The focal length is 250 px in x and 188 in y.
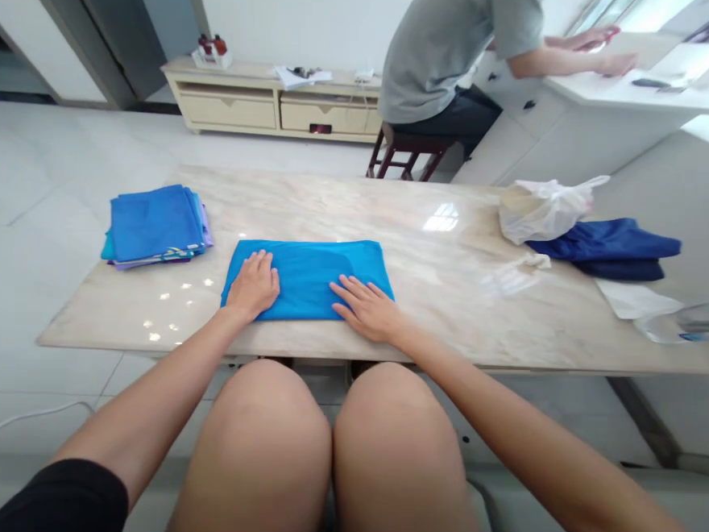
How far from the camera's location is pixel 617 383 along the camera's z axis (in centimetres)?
101.3

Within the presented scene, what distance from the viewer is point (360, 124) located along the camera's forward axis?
1686 mm

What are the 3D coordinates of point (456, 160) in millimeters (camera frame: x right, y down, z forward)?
(534, -752, 1454)

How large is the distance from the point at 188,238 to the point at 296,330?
330mm

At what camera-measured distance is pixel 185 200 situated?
20.02 inches

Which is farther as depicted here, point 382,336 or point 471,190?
point 471,190

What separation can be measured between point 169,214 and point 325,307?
1.353 feet

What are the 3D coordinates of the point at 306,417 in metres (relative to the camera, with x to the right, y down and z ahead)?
(-0.043, 0.176, 0.213)

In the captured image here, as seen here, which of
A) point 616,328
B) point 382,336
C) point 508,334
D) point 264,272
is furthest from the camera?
point 616,328

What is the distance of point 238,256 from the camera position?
0.517m

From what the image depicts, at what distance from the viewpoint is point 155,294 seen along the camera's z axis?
43.7cm

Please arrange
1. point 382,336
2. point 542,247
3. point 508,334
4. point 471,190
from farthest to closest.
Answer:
point 471,190 > point 542,247 > point 508,334 > point 382,336

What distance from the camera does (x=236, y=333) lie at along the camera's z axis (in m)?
0.360

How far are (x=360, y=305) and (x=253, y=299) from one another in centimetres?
18.7

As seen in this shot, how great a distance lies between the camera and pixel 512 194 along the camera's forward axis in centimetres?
69.0

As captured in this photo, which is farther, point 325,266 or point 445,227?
point 445,227

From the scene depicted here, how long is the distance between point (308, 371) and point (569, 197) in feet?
2.883

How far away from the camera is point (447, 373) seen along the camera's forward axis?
340 mm

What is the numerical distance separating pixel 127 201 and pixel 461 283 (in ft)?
2.450

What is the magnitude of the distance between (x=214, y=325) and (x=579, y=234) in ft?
2.795

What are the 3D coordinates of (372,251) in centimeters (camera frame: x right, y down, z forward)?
(3.6, -4.5, 59.2)

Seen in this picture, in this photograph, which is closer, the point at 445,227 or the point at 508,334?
the point at 508,334

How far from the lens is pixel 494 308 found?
1.808 ft
